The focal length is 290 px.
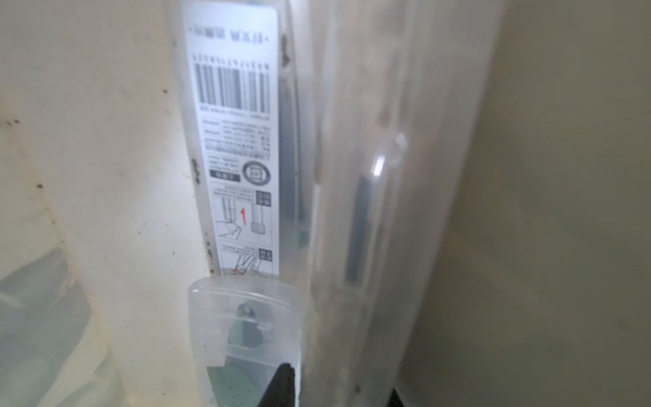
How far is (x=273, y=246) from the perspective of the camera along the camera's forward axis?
0.093 meters

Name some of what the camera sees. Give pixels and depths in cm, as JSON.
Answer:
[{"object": "barcode label", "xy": [238, 134], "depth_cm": 7.7}]

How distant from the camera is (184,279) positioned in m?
0.114

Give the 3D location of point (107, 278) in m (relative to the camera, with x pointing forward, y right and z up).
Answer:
(0.126, -0.094, -0.030)

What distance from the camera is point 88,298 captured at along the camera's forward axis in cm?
13.5

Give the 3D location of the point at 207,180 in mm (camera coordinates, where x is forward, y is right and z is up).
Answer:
(88, -35, 6)

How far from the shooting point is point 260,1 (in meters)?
0.065

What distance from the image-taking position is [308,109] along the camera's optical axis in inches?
2.83

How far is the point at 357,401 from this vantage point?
81 millimetres

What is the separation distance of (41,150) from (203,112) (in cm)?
6.4

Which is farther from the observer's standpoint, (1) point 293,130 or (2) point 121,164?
(2) point 121,164

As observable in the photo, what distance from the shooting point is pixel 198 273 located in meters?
0.110

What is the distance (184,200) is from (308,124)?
5.1 cm

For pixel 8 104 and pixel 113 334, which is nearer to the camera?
pixel 8 104

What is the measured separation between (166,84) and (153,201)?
4.0cm

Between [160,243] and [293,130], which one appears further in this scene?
[160,243]

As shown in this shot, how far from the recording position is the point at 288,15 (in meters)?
0.065

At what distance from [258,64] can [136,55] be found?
3.7 centimetres
